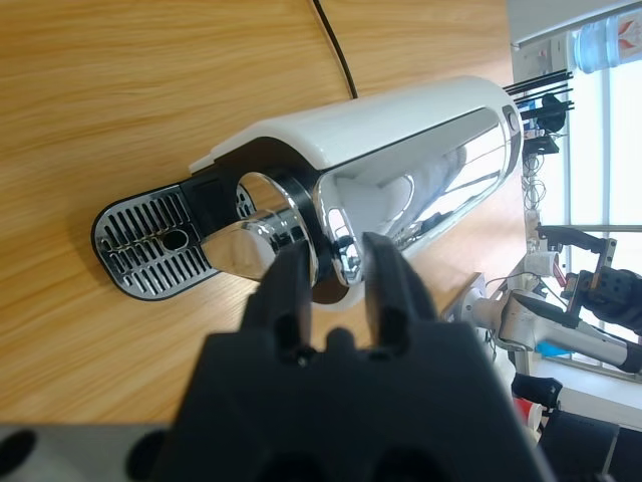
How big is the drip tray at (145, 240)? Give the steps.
True size: about 8.5 cm
Edge pixels: (127, 198), (172, 295)
Apparent size = sqrt((172 - 127)^2 + (295 - 198)^2) = 107 px
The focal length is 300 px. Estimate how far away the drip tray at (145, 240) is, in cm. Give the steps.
Depth = focal length * true size / apparent size = 300 * 8.5 / 107 = 23.8 cm
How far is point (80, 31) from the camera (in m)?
0.213
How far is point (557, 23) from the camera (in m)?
1.442
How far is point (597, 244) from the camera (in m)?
0.354
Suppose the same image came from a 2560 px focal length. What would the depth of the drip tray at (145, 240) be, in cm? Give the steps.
Depth = focal length * true size / apparent size = 2560 * 8.5 / 107 = 203.4 cm
